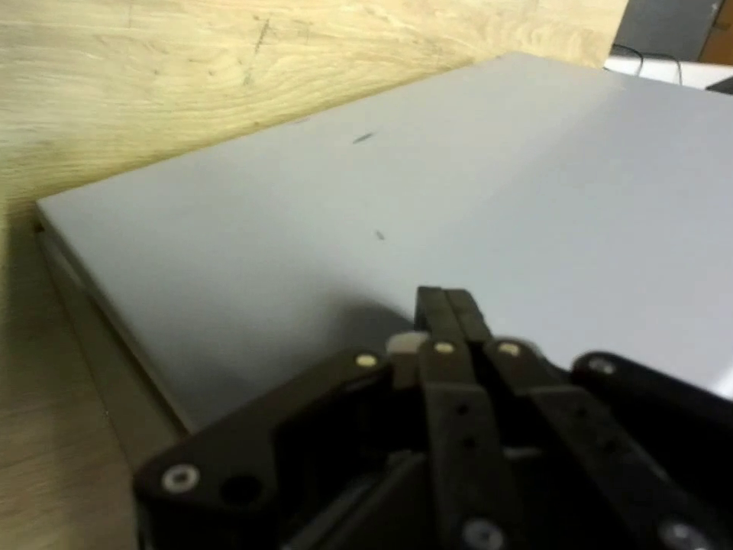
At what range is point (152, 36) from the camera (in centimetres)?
32.4

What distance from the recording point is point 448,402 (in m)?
0.103

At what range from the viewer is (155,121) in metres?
0.345

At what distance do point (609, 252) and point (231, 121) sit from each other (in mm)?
259

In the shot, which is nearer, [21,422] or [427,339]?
[427,339]

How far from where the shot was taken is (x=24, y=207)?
31.7cm

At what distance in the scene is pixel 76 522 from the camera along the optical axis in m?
0.451

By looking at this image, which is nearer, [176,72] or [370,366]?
[370,366]

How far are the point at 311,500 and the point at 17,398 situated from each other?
1.142 feet

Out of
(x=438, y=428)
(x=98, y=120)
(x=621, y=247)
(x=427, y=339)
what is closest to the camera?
(x=438, y=428)

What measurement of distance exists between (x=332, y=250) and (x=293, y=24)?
0.222 m

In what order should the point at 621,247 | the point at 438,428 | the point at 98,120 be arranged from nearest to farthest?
1. the point at 438,428
2. the point at 621,247
3. the point at 98,120

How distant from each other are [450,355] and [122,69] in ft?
0.939

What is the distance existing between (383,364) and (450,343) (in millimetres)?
23

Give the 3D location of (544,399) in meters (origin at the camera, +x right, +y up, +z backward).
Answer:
(0.034, -0.024, -0.109)

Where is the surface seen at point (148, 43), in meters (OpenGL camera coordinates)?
(-0.129, 0.137, -0.324)

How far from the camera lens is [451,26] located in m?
0.472

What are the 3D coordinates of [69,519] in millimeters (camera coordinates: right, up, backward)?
(-244, -201, -445)

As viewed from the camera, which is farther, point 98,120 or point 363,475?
point 98,120

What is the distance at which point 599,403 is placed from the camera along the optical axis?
0.110 metres

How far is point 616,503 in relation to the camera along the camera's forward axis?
8.1 cm

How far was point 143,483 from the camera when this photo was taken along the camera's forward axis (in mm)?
80

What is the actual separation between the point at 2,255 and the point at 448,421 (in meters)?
0.323
